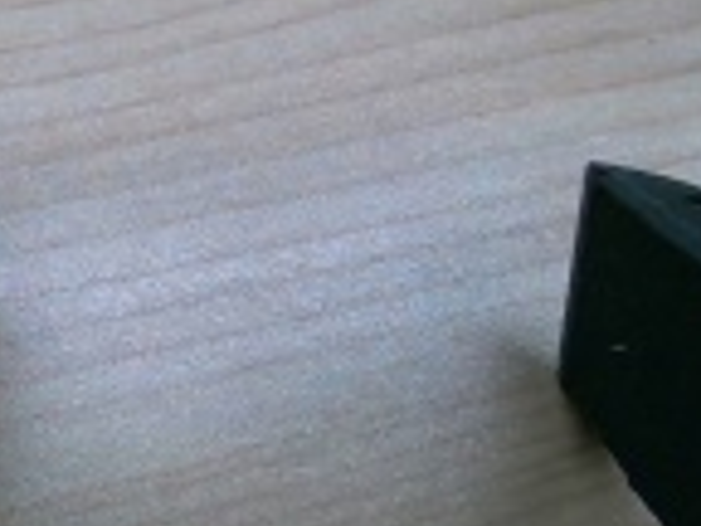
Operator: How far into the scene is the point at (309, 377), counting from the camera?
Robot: The depth is 0.11 m.
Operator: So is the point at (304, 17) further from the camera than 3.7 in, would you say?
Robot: yep
